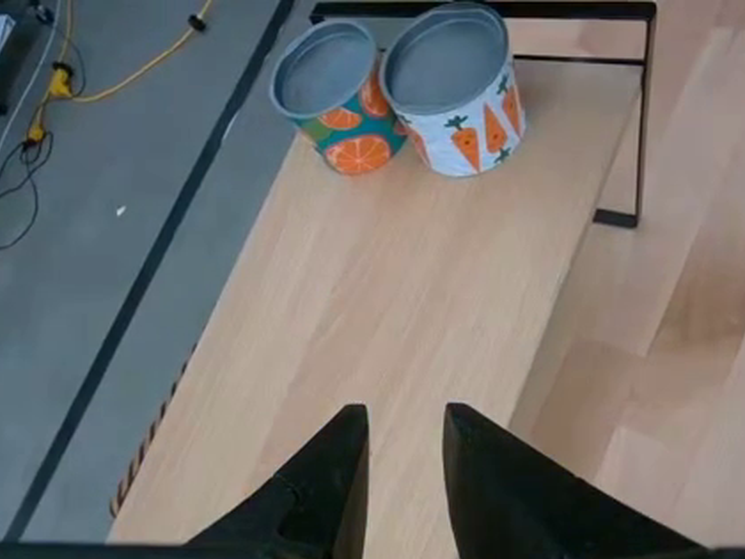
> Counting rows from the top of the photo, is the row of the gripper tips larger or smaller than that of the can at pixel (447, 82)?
Larger
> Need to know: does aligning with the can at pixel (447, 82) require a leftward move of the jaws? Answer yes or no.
No
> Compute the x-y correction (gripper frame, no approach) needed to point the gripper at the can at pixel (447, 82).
Right: 37 mm, up: 71 mm
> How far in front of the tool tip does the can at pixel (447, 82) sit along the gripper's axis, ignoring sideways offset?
207 mm
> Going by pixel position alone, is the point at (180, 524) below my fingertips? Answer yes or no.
Yes
